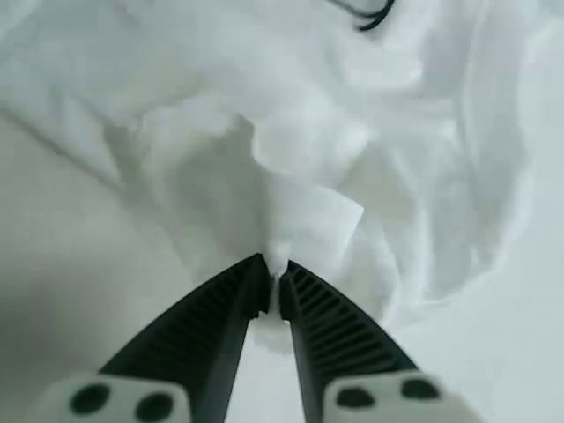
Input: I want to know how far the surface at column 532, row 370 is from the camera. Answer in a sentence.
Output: The camera sees the surface at column 532, row 370 at a depth of 19.2cm.
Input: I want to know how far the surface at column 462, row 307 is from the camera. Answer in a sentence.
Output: The camera sees the surface at column 462, row 307 at a depth of 18.5cm.
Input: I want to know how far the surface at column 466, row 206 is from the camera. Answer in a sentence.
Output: The camera sees the surface at column 466, row 206 at a depth of 17.5cm.
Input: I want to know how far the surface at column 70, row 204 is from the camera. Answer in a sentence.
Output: The camera sees the surface at column 70, row 204 at a depth of 16.0cm.
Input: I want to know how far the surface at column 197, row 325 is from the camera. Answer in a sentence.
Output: The camera sees the surface at column 197, row 325 at a depth of 9.8cm.
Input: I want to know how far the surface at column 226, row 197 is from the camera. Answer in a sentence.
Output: The camera sees the surface at column 226, row 197 at a depth of 15.4cm.
